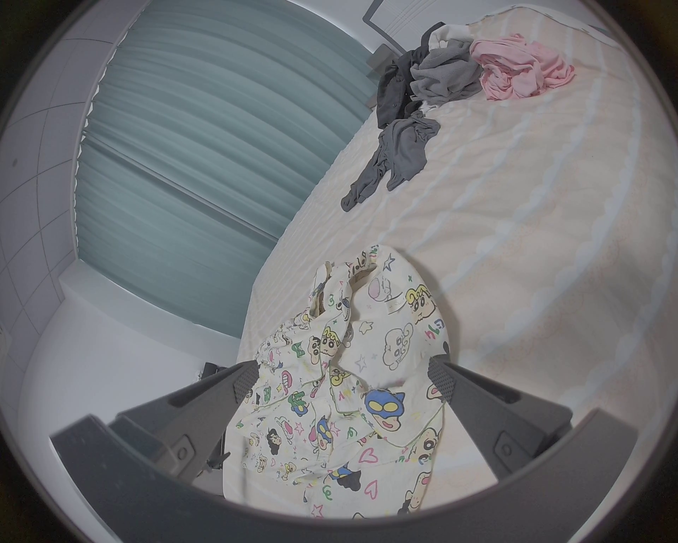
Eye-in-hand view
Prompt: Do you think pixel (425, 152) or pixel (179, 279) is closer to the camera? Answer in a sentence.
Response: From the camera's viewpoint, the closer of pixel (425, 152) and pixel (179, 279) is pixel (425, 152).

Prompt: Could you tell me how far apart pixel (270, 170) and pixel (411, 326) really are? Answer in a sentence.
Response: Measured point to point, pixel (270, 170) and pixel (411, 326) are 1.46 meters apart.

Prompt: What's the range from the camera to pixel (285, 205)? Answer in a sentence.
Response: The z-distance from the camera to pixel (285, 205) is 1.41 meters.

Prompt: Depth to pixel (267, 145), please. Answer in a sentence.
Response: The camera is separated from pixel (267, 145) by 1.12 meters.

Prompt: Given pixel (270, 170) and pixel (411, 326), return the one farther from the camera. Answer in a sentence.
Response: When pixel (270, 170) and pixel (411, 326) are compared by camera distance, the farther is pixel (270, 170).

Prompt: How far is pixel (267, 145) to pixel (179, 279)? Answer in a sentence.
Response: Going straight from pixel (267, 145) to pixel (179, 279) covers 1.65 meters.

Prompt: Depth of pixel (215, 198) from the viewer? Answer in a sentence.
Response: The camera sees pixel (215, 198) at a depth of 1.25 meters.

